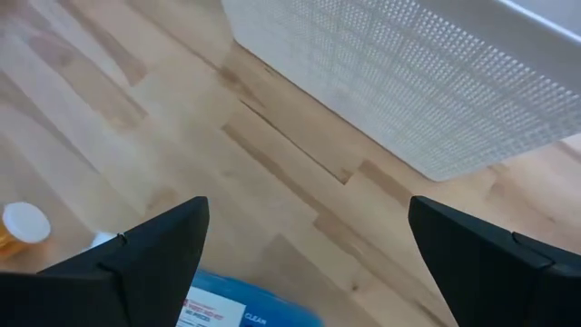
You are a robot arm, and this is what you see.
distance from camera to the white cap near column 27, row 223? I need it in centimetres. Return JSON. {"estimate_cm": 29.0}
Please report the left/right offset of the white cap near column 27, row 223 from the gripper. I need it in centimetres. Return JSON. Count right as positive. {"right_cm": -27.0}
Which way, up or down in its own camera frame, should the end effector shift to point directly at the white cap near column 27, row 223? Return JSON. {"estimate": "down"}
